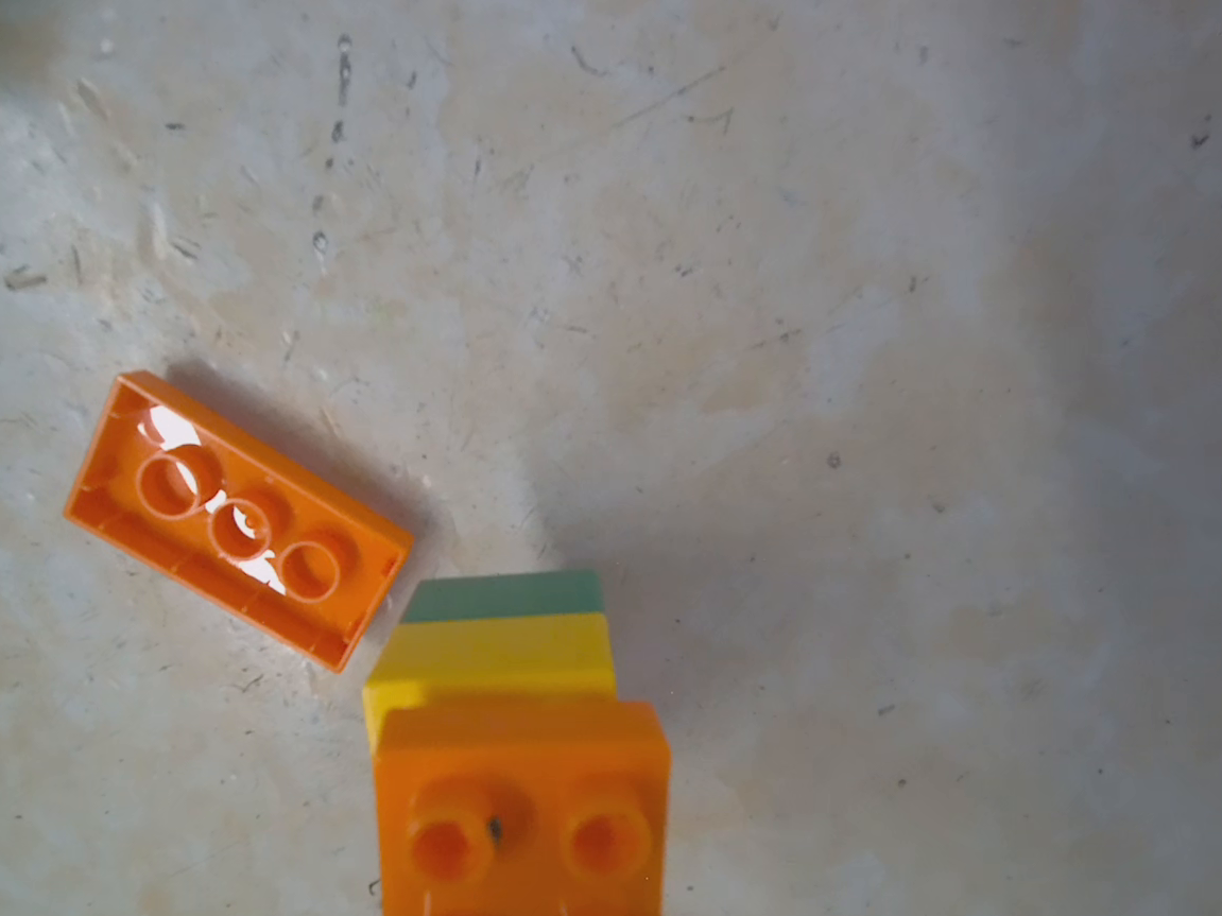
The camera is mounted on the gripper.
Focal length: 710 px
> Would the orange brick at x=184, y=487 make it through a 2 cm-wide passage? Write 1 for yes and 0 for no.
0
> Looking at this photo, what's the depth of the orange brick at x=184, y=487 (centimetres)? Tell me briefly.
Maybe 14.9 cm.
